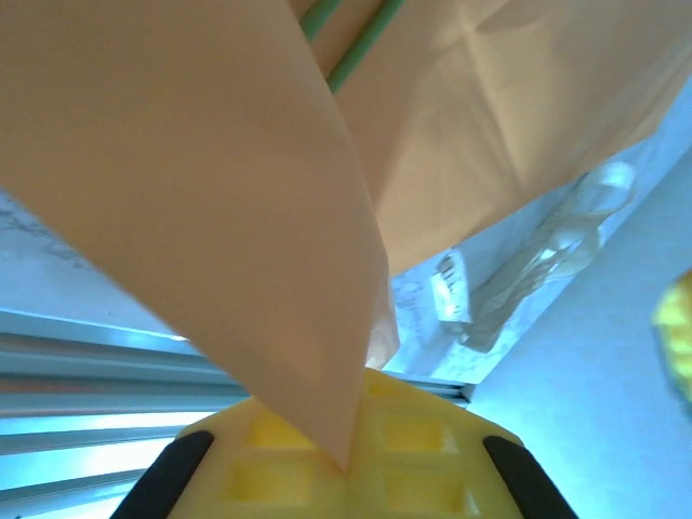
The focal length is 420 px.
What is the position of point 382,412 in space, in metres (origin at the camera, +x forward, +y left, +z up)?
(0.072, -0.006, -0.026)

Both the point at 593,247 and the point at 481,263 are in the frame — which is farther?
the point at 593,247

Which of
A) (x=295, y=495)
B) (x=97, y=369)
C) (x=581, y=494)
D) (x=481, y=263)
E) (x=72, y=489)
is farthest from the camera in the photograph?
(x=581, y=494)

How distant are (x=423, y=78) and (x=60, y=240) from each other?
0.139 meters

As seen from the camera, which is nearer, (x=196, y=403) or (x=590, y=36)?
(x=196, y=403)

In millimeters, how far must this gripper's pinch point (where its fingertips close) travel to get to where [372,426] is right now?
27

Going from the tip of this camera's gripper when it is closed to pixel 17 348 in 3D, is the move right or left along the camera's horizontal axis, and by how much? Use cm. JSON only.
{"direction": "left", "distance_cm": 10.0}

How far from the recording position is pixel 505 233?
1.086 ft

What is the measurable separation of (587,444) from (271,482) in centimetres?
69.7

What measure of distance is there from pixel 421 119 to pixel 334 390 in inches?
5.44

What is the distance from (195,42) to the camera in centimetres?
10.8

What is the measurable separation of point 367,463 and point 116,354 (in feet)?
0.416

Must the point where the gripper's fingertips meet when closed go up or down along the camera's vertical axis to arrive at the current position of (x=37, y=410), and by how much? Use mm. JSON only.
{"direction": "down", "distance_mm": 23}

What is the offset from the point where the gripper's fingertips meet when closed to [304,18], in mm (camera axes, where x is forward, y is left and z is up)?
(24, 12, 97)

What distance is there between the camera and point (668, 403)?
1.891ft

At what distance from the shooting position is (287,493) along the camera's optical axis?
0.061 metres

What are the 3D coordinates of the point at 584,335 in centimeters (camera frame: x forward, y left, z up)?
(64.7, -37.0, -12.0)

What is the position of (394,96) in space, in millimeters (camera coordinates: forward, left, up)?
(164, -19, 62)

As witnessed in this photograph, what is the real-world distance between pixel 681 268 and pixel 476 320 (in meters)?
0.447

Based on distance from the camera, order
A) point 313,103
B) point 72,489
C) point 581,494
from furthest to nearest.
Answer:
point 581,494, point 72,489, point 313,103

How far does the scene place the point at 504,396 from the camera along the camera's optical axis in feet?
2.219

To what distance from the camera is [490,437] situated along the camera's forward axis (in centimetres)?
6.4

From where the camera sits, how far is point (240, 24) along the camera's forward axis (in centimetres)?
11.0

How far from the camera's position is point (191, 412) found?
0.672 ft

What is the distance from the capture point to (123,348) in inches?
6.04

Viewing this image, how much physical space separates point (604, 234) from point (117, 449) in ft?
2.081

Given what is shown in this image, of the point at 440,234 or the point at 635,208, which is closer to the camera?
the point at 440,234
